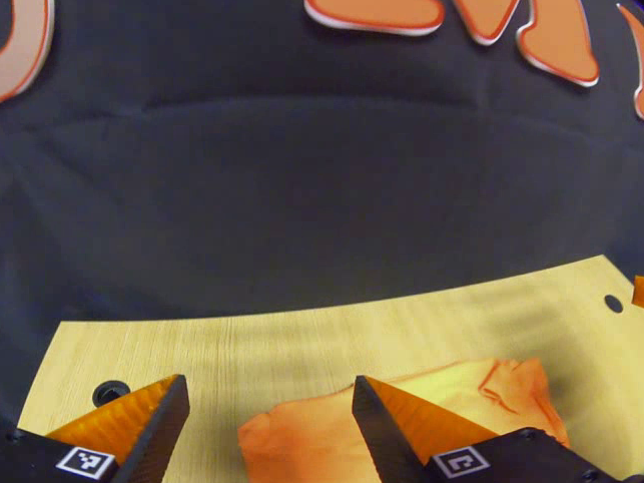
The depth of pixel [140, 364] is 34.8 centimetres.
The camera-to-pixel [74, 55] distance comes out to 14.7 centimetres.
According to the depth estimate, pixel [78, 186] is 23.5 centimetres from the camera.
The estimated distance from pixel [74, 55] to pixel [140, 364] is 41.2 centimetres.
